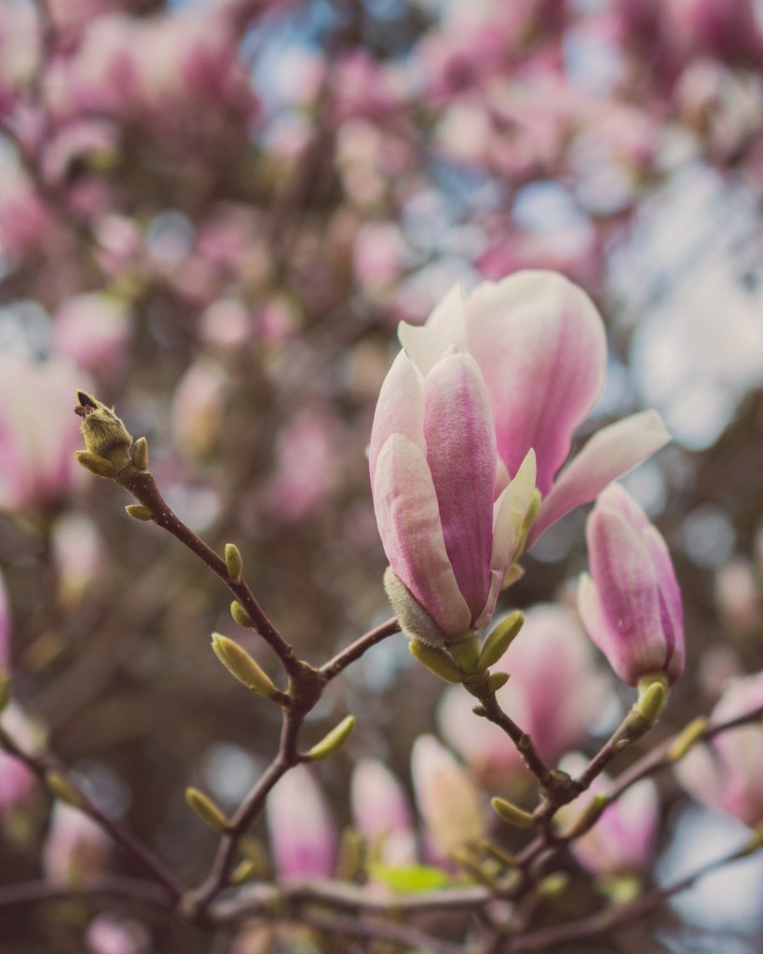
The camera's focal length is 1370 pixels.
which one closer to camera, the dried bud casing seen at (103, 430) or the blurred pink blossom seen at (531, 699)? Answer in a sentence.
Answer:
The nearer one is the dried bud casing.
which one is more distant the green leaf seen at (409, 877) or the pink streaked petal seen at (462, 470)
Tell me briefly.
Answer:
The green leaf.
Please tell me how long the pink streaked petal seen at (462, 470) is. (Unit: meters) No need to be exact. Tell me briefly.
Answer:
Around 0.06 meters, longest side.
